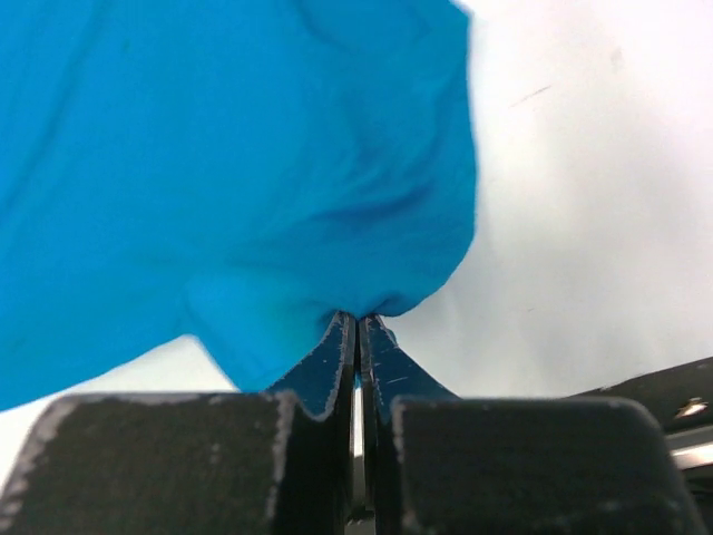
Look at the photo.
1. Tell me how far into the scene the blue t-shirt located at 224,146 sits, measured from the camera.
Looks like 33.3 centimetres.
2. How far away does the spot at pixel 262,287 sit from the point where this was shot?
The spot at pixel 262,287 sits about 31.4 centimetres away.
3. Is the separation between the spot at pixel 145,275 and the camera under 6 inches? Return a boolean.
false
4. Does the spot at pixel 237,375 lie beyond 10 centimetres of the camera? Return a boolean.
true
